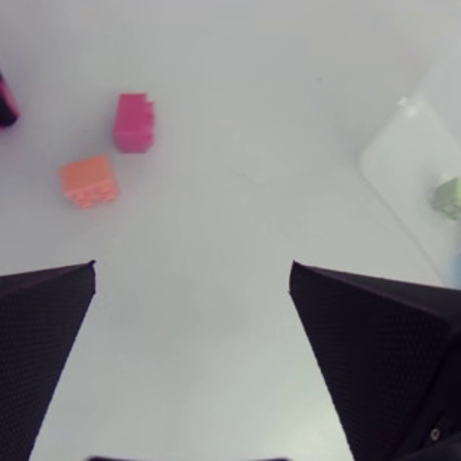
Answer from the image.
Query: What is the length of the pink brick @ <133, 126> at its widest or tallest, whichever is longer in centimeters? No need to be exact. Answer in JSON.
Result: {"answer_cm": 4}
Query: Camera distance of the pink brick @ <133, 126> in centimeters? No need to be exact. Answer in JSON.
Result: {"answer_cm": 21}
